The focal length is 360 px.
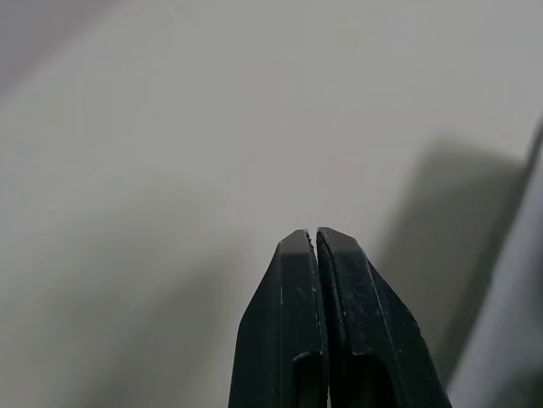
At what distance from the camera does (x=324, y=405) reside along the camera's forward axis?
2.41 inches

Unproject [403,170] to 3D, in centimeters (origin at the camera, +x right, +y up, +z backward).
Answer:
(6.6, 1.7, -18.0)

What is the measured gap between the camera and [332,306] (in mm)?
67

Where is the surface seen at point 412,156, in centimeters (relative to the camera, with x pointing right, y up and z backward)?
(7.2, 2.4, -18.3)

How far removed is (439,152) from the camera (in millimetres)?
180

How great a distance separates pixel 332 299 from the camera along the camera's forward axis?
0.07m

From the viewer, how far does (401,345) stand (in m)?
0.06

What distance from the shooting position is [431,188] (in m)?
0.17

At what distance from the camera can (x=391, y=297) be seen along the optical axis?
6.8cm

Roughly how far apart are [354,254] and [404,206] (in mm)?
105

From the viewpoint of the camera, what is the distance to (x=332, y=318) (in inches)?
2.58

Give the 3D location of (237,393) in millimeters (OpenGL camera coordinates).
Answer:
(-5, -29, -55)

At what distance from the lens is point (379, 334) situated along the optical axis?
2.35 inches
